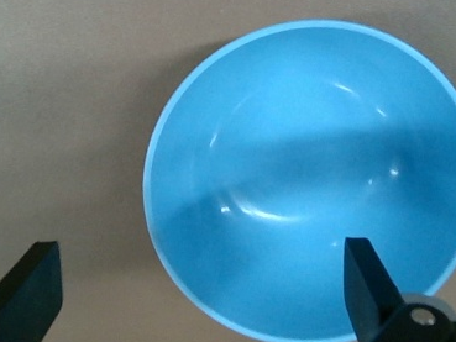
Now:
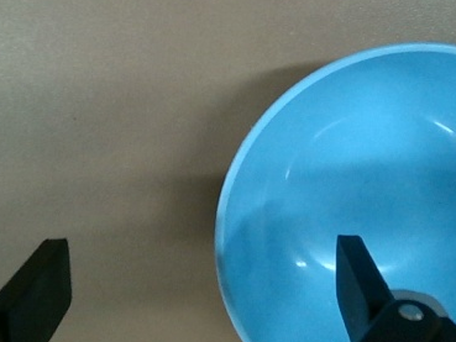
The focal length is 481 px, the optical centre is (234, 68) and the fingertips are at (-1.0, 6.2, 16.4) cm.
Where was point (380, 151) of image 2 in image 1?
[299, 115]
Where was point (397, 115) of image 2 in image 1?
[315, 82]
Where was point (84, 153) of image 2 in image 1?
[38, 122]
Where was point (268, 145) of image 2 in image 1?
[192, 112]
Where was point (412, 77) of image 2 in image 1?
[328, 48]
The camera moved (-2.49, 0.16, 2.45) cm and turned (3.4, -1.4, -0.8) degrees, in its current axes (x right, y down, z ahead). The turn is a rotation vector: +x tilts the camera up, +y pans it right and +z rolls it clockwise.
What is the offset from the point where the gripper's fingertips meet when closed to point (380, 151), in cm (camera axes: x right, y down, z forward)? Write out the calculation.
Same point in image 1: (299, 115)
Lens distortion: small
Corrected for the turn = (299, 115) rotated by (-3.4, 1.4, 0.8) degrees = (311, 145)
Shift in x = 311 − 380 = -69 px
Pixels from centre = 311 − 234 = 77 px
Depth = (focal length × move right − pixels from centre × move ahead) ÷ shift = (481 × (-2.49) − 77 × 2.45) ÷ (-69) = (-1197.69 − 188.65) ÷ (-69) = -1386.34 ÷ (-69) = 20.1 cm
Right of the camera = (x − centre x) × depth ÷ focal length = (380 − 234) × 20.1 ÷ 481 = 6.1 cm
Down from the camera = (y − centre y) × depth ÷ focal length = (151 − 68) × 20.1 ÷ 481 = 3.5 cm
Offset = (right, down, depth) − fingertips = (6.1, 3.5, 20.1) − (-1.0, 6.2, 16.4) = (7.1, -2.7, 3.7) cm
Between the fingers? no
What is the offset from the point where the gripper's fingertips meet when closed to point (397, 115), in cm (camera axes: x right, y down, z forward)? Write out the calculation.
Same point in image 1: (315, 82)
Lens distortion: small
Corrected for the turn = (315, 82) rotated by (-3.4, 1.4, 0.8) degrees = (327, 112)
Shift in x = 327 − 397 = -70 px
Pixels from centre = 327 − 234 = 93 px
Depth = (focal length × move right − pixels from centre × move ahead) ÷ shift = (481 × (-2.49) − 93 × 2.45) ÷ (-70) = (-1197.69 − 227.85) ÷ (-70) = -1425.54 ÷ (-70) = 20.4 cm
Right of the camera = (x − centre x) × depth ÷ focal length = (397 − 234) × 20.4 ÷ 481 = 6.9 cm
Down from the camera = (y − centre y) × depth ÷ focal length = (115 − 68) × 20.4 ÷ 481 = 2.0 cm
Offset = (right, down, depth) − fingertips = (6.9, 2.0, 20.4) − (-1.0, 6.2, 16.4) = (7.9, -4.2, 4.0) cm
Between the fingers? no
